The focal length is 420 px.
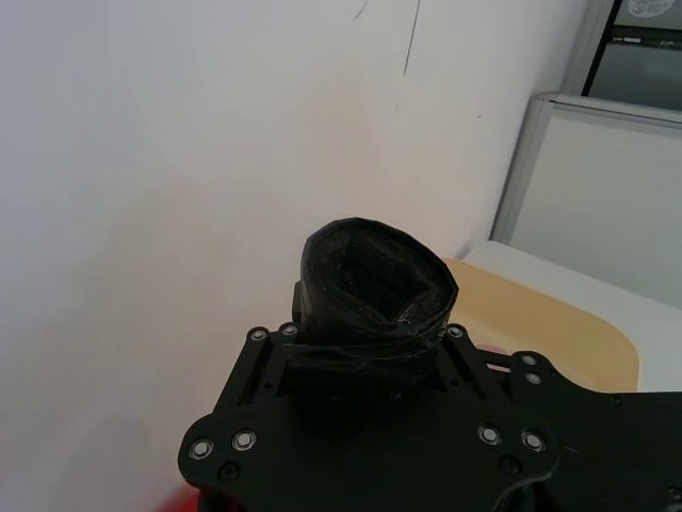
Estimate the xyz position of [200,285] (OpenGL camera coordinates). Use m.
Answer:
(-0.083, -0.017, -0.248)

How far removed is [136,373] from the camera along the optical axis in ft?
0.759

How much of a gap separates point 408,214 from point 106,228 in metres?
0.351

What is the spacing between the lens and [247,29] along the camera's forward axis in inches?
8.21

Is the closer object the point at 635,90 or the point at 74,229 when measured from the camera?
the point at 74,229

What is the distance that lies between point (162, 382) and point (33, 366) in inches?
3.19

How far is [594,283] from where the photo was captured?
78.6cm

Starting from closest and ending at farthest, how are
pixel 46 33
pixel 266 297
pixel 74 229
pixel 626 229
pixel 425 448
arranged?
pixel 425 448 → pixel 46 33 → pixel 74 229 → pixel 266 297 → pixel 626 229

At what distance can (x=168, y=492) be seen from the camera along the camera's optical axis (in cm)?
29.1

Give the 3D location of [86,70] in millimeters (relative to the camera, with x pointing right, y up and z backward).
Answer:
(-95, 70, -156)

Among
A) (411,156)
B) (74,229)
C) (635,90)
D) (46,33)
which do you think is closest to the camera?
(46,33)

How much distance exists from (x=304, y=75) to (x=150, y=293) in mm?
156

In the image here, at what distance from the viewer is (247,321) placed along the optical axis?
30.3 centimetres

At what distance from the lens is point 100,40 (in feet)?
0.510

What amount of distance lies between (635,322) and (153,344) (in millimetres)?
757

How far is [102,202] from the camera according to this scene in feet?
0.589

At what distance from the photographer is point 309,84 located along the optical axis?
0.263 m

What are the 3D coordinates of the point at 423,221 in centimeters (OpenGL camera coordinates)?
(10.5, 4.5, -52.9)

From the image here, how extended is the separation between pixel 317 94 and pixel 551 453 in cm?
24.0

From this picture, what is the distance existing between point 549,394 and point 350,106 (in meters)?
0.241

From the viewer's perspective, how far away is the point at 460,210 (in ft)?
2.119

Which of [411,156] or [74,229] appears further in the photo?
[411,156]
